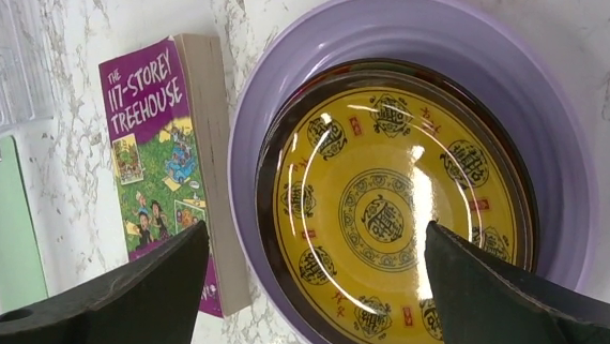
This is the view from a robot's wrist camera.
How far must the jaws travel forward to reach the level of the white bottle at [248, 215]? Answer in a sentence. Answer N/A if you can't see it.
N/A
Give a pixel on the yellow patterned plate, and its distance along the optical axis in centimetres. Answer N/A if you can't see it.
[393, 209], 21.3 cm
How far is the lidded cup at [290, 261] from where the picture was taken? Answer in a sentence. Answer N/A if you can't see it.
N/A
